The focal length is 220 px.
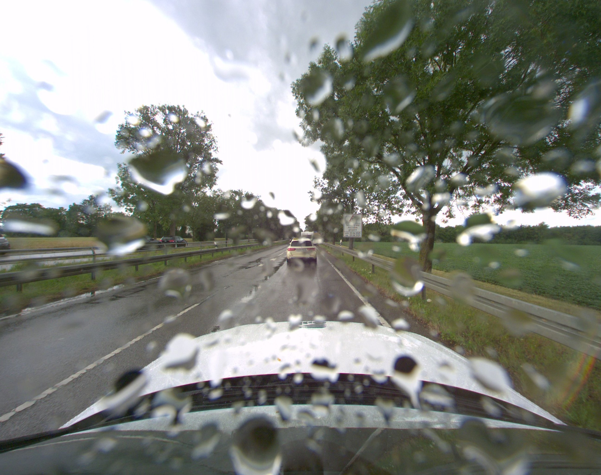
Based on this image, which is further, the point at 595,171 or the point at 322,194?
the point at 322,194

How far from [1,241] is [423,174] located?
2639cm

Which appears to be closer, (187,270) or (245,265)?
(187,270)

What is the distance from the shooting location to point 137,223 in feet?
99.5

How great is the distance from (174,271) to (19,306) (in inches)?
239

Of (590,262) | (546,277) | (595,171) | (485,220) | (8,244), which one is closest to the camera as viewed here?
(595,171)

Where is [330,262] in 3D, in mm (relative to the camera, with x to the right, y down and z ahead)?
(1560, 1562, 13342)

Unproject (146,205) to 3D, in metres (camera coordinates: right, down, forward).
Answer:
(-24.85, -4.80, 35.36)

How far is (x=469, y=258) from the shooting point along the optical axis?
29.4m

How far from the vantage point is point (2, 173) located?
2287 centimetres

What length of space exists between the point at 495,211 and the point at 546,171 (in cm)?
790

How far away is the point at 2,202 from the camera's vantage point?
23.8 metres

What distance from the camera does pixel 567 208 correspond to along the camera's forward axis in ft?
21.7

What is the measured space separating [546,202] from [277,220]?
65490 millimetres

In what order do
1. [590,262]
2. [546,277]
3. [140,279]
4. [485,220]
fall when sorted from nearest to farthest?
[140,279]
[485,220]
[546,277]
[590,262]

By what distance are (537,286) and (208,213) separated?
179ft

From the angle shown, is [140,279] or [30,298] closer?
[30,298]

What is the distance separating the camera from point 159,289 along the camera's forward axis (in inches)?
270

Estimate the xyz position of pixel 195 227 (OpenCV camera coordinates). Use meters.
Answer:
(-25.41, -2.09, 52.40)

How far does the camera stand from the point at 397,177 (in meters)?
7.60

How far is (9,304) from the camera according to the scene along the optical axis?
5.20 m

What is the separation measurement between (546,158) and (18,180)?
41.5m

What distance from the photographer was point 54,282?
7.44m
